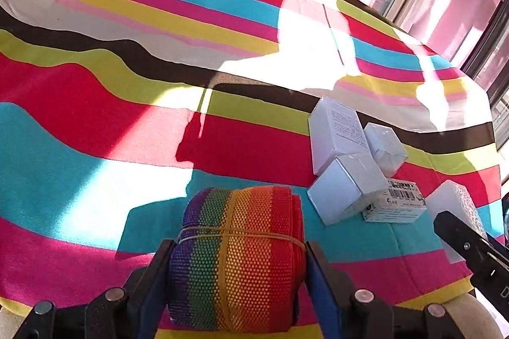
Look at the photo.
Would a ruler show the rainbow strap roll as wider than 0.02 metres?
yes

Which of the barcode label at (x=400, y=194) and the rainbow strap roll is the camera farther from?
barcode label

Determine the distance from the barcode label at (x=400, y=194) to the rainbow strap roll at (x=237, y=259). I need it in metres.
0.180

